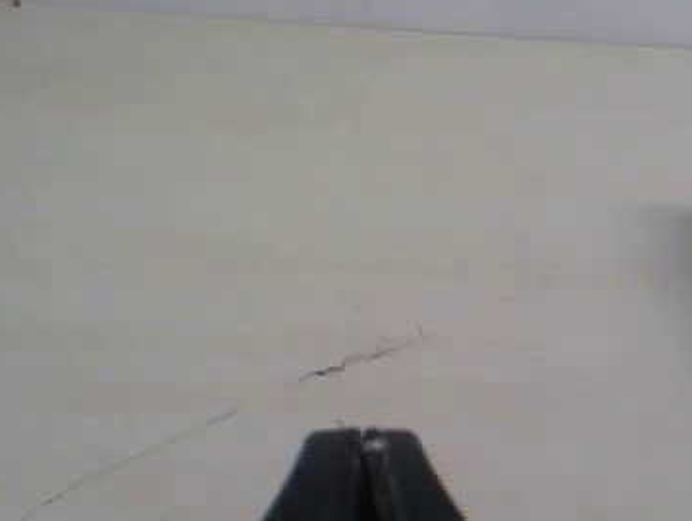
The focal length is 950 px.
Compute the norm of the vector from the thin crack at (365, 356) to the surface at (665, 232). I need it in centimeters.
18.3 centimeters
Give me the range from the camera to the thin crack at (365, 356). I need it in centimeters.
38.7 centimeters
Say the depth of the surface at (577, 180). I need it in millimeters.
511 millimeters
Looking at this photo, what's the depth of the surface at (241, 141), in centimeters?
52.4 centimeters
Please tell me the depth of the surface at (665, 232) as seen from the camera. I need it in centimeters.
47.3 centimeters
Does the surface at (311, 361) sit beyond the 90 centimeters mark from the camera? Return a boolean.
False
